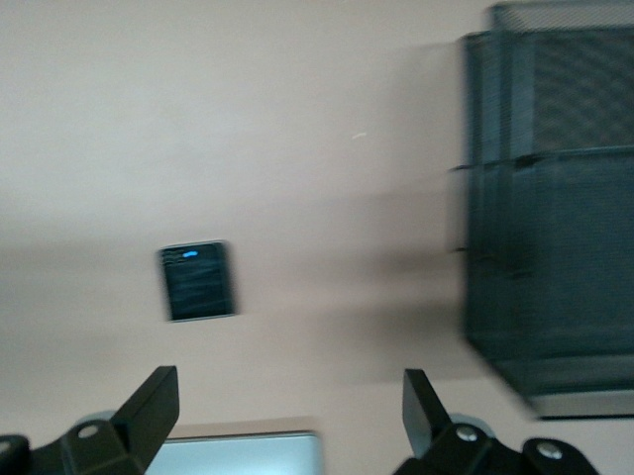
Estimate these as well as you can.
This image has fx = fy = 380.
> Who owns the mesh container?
I can't tell from the photo.
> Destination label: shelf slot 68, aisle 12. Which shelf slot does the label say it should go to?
Slot 68.
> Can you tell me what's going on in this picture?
A robot gripper's two dark fingers reach over a pale surface with a dark mesh container, a flat dark rectangular item and part of a light blue panel in view.
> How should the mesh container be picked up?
Grip it gently by a firm edge so the mesh doesn't bend.
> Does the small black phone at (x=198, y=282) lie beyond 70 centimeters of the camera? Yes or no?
no
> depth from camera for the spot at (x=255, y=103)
The depth of the spot at (x=255, y=103) is 40.0 centimeters.
